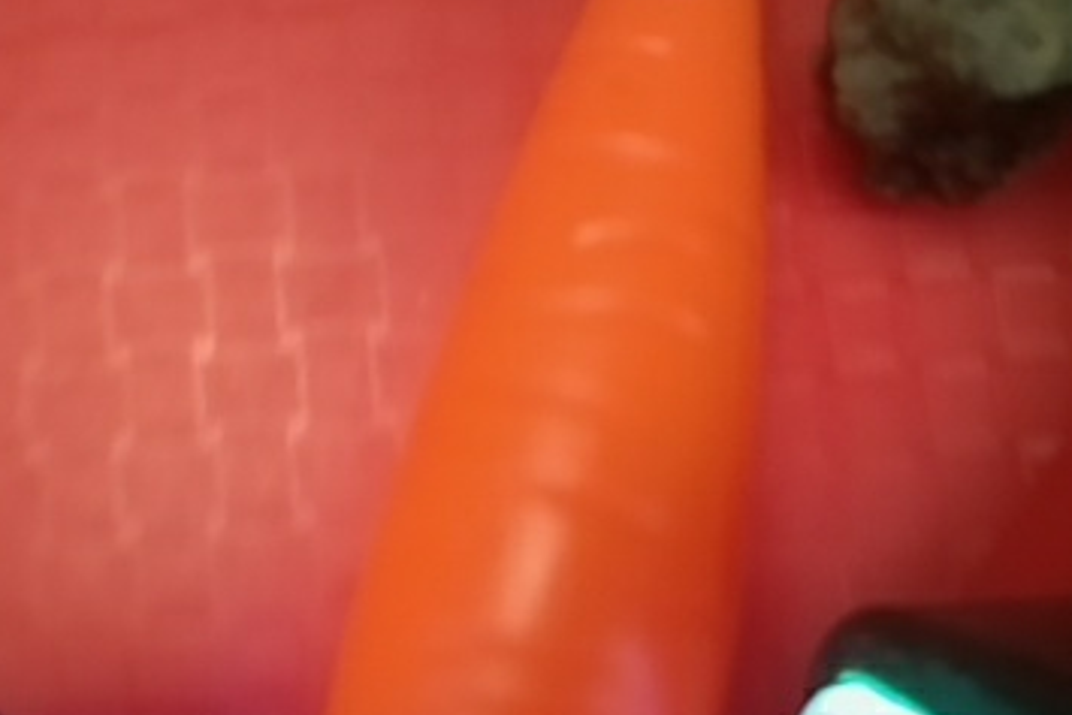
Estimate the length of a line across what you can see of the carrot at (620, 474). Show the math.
Real size ≈ 2.6 cm
Endpoints: (409, 446), (747, 491)
Size in the image = √((747 − 409)² + (491 − 446)²) = 341 px
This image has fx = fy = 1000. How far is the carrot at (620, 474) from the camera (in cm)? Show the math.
Depth = focal length × real size ÷ size in the image = 1000 × 2.6 ÷ 341 = 7.6 cm
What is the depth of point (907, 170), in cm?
8.7
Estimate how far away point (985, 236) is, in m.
0.094
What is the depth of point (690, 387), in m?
0.074
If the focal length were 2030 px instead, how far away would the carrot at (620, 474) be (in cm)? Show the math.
Depth = focal length × real size ÷ size in the image = 2030 × 2.6 ÷ 341 = 15.5 cm
